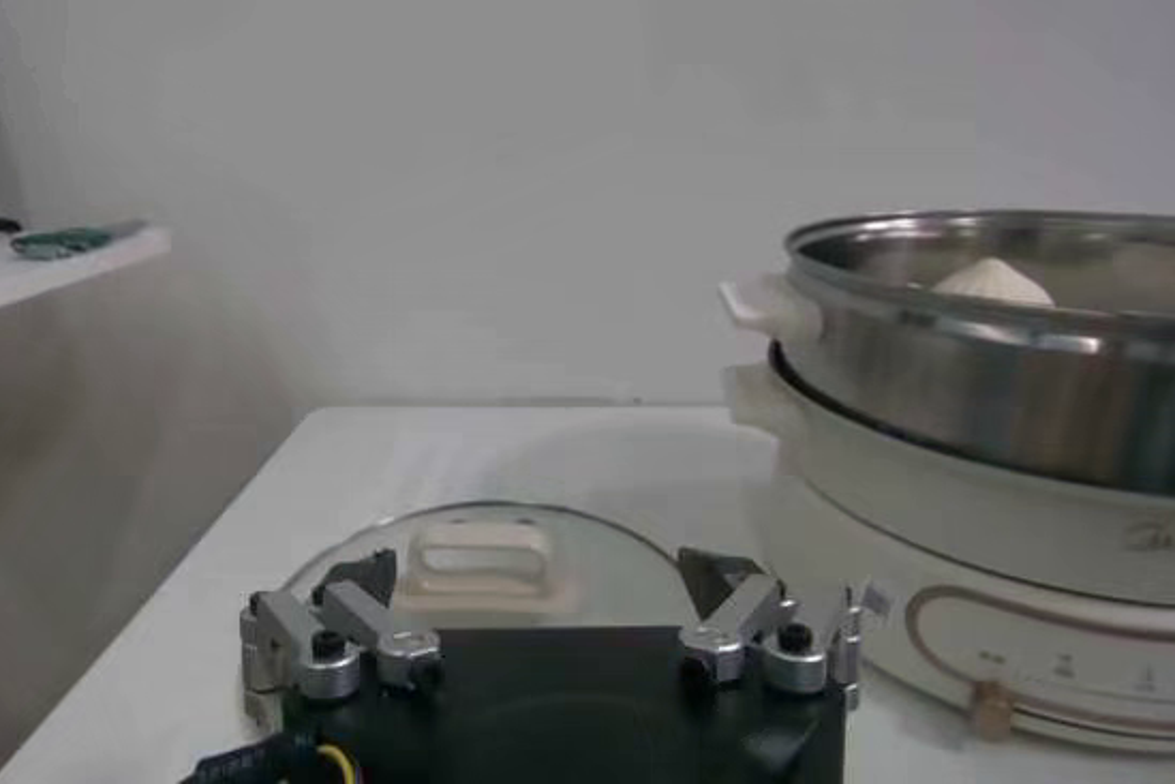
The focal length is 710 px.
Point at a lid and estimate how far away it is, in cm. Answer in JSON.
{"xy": [504, 564], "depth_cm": 42.7}
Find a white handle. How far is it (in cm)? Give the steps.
Pixel: (769, 309)
Endpoints: (728, 309), (818, 309)
Apparent size = 818 - 728 = 90 px
Real size ≈ 4.6 cm
Distance from the camera = focal length * real size / apparent size = 710 * 4.6 / 90 = 36.3 cm
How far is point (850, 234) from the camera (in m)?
0.48
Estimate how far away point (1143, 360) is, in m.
0.27
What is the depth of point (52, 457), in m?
0.87
